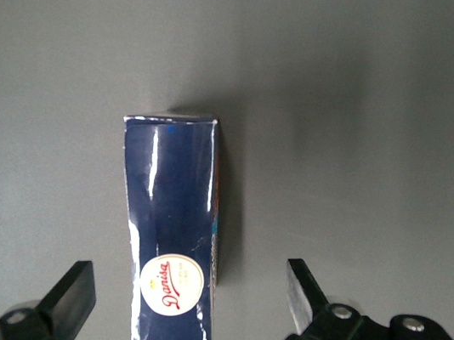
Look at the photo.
Operator: Would the round white logo go between two walls 6 centimeters apart?
Robot: yes
Operator: Depth reading at the cookie box? Reply in plain English.
Robot: Looks like 14.6 centimeters.
